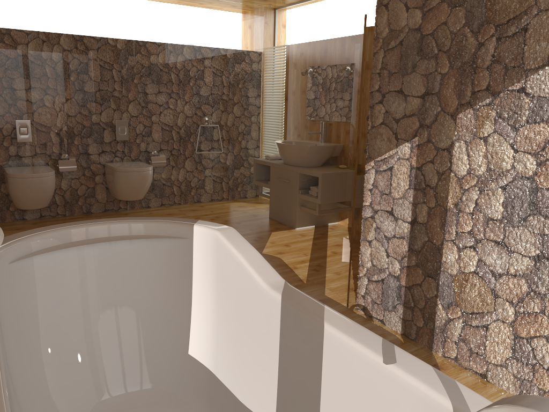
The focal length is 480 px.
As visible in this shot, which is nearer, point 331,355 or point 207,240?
point 331,355

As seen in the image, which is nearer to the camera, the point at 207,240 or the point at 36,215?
the point at 207,240

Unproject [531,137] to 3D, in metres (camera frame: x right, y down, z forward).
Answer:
(0.95, -0.25, 1.75)

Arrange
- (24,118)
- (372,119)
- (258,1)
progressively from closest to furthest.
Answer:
(372,119)
(24,118)
(258,1)

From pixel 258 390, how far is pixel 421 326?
43.3 inches

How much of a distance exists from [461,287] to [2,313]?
175 centimetres

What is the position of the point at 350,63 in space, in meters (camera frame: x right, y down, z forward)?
(0.69, -1.29, 4.31)

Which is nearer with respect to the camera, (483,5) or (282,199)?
(483,5)

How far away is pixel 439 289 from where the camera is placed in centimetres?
217

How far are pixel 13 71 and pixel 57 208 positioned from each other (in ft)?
4.24

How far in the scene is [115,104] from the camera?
4.70 meters

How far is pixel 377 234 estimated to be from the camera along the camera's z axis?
2.47m

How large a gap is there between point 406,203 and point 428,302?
48 cm

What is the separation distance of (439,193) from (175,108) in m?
3.56

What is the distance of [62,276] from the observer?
1.68 m

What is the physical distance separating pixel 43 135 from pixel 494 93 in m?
3.95

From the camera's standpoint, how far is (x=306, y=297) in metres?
1.38

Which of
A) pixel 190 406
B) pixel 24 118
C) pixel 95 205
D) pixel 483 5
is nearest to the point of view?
pixel 190 406

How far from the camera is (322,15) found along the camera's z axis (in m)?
4.79

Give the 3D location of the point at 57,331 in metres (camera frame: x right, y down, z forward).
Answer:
(-0.75, 0.44, 1.65)

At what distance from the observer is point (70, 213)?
4.67m

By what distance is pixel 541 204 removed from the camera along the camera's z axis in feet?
5.73

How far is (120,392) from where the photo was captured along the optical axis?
68.6 inches
